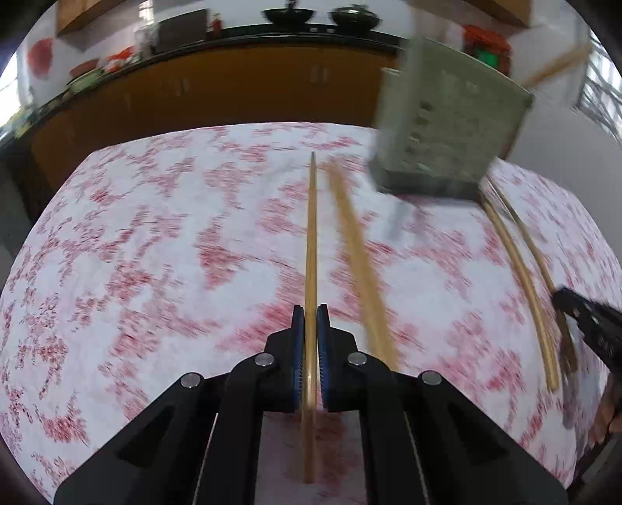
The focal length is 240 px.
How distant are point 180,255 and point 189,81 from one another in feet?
4.51

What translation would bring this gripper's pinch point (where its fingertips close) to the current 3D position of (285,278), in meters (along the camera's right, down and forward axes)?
(-0.015, -0.018, 0.018)

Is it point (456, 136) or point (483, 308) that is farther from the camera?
point (456, 136)

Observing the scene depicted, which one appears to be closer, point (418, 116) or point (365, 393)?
point (365, 393)

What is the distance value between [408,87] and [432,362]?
0.18 m

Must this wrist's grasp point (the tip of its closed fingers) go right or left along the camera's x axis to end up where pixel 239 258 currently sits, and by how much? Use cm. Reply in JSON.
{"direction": "left", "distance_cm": 4.7}

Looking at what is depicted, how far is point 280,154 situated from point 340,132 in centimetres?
10.1

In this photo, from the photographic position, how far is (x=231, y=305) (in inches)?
5.26

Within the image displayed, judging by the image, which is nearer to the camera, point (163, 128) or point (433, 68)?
point (433, 68)

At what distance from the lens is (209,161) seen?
0.755 ft

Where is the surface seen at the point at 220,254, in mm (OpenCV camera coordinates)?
(-61, 1, 156)

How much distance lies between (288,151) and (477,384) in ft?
0.89

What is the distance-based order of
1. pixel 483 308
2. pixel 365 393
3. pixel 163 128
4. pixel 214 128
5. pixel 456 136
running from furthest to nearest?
pixel 163 128 > pixel 214 128 > pixel 456 136 > pixel 483 308 > pixel 365 393

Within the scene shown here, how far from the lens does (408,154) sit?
0.18 meters

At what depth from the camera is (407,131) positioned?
163 millimetres

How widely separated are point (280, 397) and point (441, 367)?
0.10 metres

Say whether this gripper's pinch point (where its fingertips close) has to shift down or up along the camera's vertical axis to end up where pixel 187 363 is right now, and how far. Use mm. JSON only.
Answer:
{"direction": "down", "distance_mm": 26}

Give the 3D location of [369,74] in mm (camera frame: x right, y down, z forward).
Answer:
(324, -968, 1015)

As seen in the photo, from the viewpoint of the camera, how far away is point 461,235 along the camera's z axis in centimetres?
18.4

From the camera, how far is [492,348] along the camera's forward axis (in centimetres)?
11.9

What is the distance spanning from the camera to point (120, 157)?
24.6 cm

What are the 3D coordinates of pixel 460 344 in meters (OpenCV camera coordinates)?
(0.096, 0.059, 0.123)

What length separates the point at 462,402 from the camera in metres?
0.05

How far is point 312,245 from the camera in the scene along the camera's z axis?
6.13 inches

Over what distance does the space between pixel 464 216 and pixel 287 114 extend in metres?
1.29

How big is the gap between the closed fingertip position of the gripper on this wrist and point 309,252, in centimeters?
4.1

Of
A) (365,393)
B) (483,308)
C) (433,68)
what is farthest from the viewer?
(483,308)
